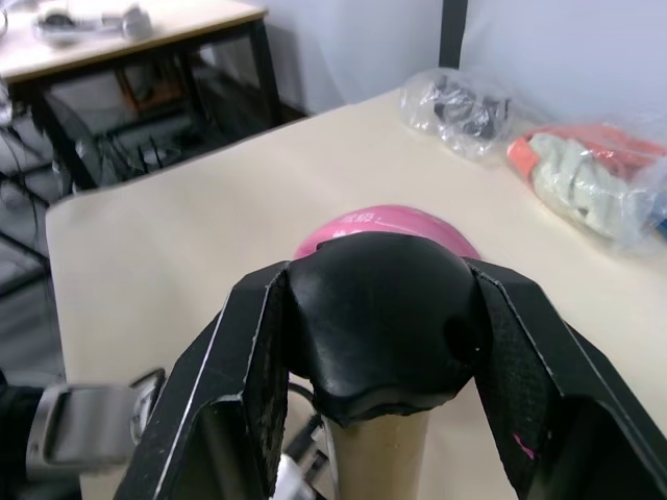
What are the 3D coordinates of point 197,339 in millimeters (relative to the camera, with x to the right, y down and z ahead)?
(-23, 15, 66)

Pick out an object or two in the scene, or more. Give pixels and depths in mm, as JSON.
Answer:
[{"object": "T-handle", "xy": [378, 319], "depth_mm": 72}]

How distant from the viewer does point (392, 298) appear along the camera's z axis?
0.074 meters

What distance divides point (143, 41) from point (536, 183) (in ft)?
4.073

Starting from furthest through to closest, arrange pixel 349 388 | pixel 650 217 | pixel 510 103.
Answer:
pixel 510 103 → pixel 650 217 → pixel 349 388

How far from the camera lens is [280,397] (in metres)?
0.074

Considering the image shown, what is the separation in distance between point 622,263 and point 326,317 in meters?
0.521

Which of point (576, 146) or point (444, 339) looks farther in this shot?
point (576, 146)

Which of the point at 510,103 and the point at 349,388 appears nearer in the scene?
the point at 349,388

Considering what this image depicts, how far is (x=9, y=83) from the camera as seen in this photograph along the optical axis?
1.099 m

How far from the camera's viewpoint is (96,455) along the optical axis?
0.271m

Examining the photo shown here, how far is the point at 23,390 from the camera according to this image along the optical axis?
0.940 feet

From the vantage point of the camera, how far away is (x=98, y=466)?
273 mm

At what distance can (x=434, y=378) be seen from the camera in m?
0.068

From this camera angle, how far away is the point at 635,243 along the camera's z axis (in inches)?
18.94

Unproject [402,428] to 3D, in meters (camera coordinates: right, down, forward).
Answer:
(0.015, 0.040, 0.092)

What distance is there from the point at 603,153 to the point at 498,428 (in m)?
0.585

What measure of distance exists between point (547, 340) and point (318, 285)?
0.133 ft
